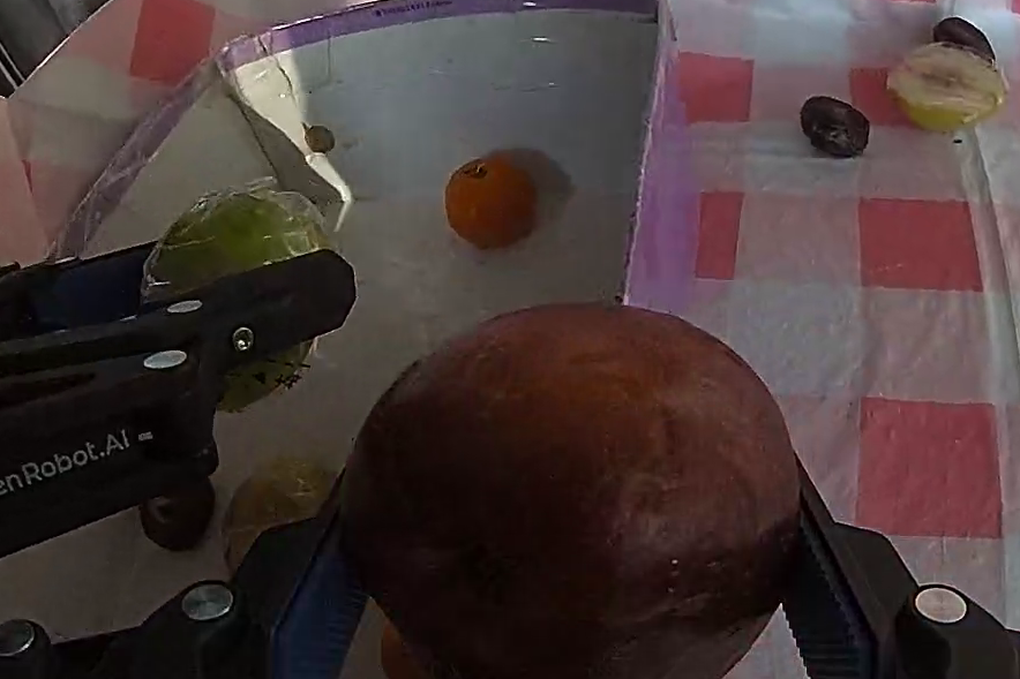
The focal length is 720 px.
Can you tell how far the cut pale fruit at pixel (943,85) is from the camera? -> 31.7 centimeters.
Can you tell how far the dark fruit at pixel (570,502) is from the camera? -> 8.3 centimeters.
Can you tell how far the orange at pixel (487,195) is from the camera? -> 32.6 centimeters.
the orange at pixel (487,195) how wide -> 4.3 centimeters.
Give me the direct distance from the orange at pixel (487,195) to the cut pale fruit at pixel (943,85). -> 23.5 centimeters.
